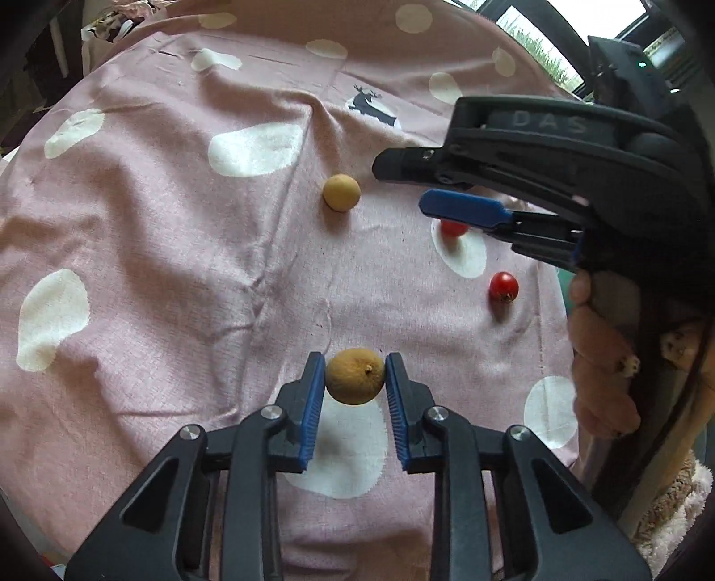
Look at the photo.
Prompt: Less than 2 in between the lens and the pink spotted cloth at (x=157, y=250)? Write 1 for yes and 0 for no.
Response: 0

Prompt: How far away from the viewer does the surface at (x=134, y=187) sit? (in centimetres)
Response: approximately 11.7 cm

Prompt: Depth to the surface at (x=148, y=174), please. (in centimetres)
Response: approximately 12.6 cm

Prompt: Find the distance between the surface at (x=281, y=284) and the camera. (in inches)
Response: approximately 5.4 in

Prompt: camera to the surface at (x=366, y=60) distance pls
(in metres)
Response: approximately 0.314 m

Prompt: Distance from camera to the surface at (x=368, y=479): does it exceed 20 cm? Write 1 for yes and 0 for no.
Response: 0

